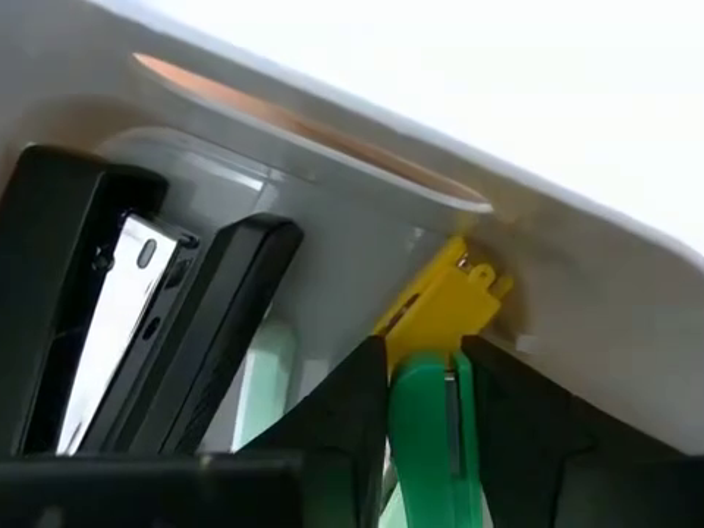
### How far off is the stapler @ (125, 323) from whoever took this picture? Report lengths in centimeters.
About 11.2 cm.

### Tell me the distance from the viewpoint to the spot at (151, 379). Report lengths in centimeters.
10.8 cm from the camera.

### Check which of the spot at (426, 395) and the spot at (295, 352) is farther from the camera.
I think the spot at (295, 352).

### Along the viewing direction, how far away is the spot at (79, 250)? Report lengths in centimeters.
I'd say 10.5 cm.

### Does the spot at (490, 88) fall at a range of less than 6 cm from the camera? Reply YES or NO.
NO

